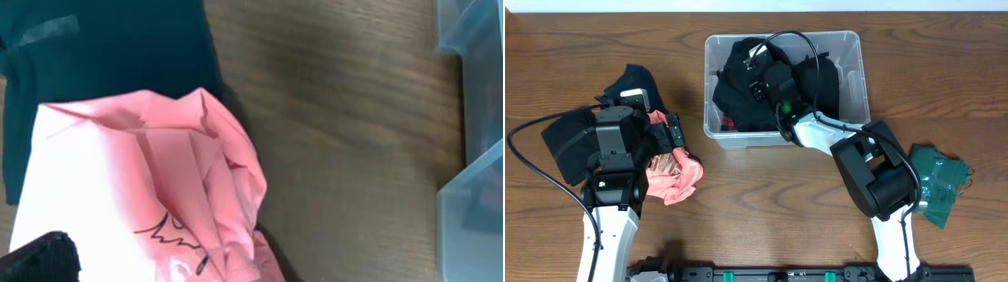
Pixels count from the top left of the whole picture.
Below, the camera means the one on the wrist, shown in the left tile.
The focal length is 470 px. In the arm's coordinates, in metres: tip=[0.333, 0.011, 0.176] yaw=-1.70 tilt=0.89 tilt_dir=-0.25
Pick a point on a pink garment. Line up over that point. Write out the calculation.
Pink garment: pixel (186, 205)
Where the gripper would land: (243, 279)
Offset right in the image ≈ -0.029 m
Offset up in the image ≈ 0.032 m
Image right, in the arm's axes = (cos(yaw), sin(yaw)) = (cos(-1.70), sin(-1.70)) = (-0.129, -0.992)
Image up, in the arm's axes = (-sin(yaw), cos(yaw)) = (0.992, -0.129)
Move = offset right × image right + offset up × image up = -0.029 × (-0.129, -0.992) + 0.032 × (0.992, -0.129) = (0.035, 0.025) m
Goal = tip + move = (0.333, 0.011) + (0.035, 0.025) = (0.368, 0.036) m
Distance to move = √(0.035² + 0.025²) = 0.043 m
Lined up to begin with (within 0.02 m)? 0.043 ≥ 0.02, so no
